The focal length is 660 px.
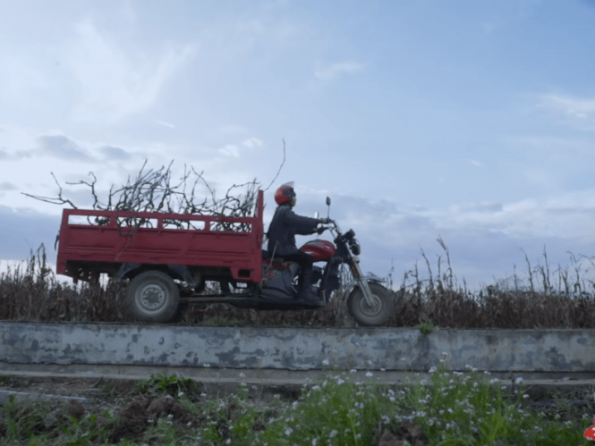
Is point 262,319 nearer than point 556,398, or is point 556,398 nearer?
point 556,398

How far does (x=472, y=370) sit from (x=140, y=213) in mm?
5190

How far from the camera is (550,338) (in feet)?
23.6

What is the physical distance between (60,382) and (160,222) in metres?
2.29

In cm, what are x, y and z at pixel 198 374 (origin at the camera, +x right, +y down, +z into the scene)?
(-107, 163, 708)

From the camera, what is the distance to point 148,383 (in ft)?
20.0

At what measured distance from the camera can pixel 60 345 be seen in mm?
7306

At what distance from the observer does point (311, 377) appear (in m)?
6.80

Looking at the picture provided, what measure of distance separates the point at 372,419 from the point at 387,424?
0.09 meters

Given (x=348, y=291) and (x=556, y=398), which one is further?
(x=348, y=291)

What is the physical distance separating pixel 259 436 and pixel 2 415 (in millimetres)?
2405

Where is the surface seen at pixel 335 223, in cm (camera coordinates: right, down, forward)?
(46, 1, 808)

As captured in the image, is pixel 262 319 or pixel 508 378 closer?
pixel 508 378

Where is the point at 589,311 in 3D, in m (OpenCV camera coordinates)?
(3.85, 1.17, 8.78)

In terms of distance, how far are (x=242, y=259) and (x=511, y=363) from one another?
3.32 m

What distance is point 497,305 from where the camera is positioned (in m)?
8.90

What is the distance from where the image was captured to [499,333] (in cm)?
717

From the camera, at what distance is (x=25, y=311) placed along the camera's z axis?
29.1 feet

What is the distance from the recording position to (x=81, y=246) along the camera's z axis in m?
8.15

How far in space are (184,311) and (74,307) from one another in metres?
1.58

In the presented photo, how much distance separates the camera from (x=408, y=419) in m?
3.75
